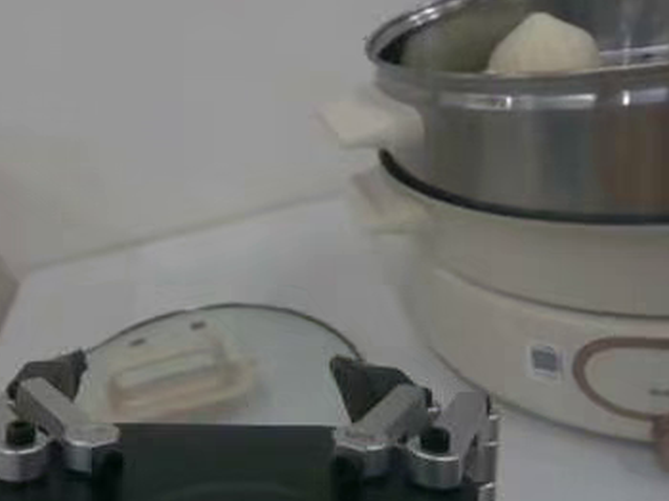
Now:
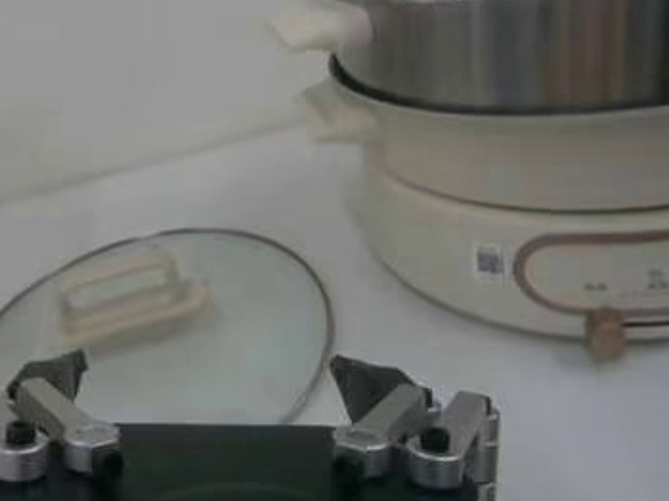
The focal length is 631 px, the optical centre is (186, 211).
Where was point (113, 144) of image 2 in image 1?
[157, 212]
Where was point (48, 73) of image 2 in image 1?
[95, 144]
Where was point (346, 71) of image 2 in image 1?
[397, 163]
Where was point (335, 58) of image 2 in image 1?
[385, 151]
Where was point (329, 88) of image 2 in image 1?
[379, 179]
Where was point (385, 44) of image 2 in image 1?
[436, 145]
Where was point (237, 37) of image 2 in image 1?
[281, 109]
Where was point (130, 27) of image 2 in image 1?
[176, 100]
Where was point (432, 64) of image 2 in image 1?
[486, 167]
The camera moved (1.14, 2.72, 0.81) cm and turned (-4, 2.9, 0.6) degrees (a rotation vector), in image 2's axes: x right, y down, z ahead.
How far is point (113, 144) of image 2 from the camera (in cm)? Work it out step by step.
In image 1: (157, 212)
Lens distortion: small
Without the rotation = (157, 212) rotated by (4, -2.9, -0.6) degrees = (125, 168)
Parallax in y = 168 − 144 = 24 px
Pixels from centre = 168 − 211 = -43 px
Depth = (focal length × move down − pixels from centre × move ahead) ÷ parallax = (631 × 2.72 − (-43) × 0.81) ÷ 24 = (1716.32 − (-34.83)) ÷ 24 = 1751.15 ÷ 24 = 73.0 cm
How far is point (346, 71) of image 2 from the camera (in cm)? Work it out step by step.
In image 1: (397, 163)
Lens distortion: small
Without the rotation = (397, 163) rotated by (4, -2.9, -0.6) degrees = (363, 117)
Parallax in y = 117 − 71 = 46 px
Pixels from centre = 117 − 211 = -94 px
Depth = (focal length × move down − pixels from centre × move ahead) ÷ parallax = (631 × 2.72 − (-94) × 0.81) ÷ 46 = (1716.32 − (-76.14)) ÷ 46 = 1792.46 ÷ 46 = 39.0 cm
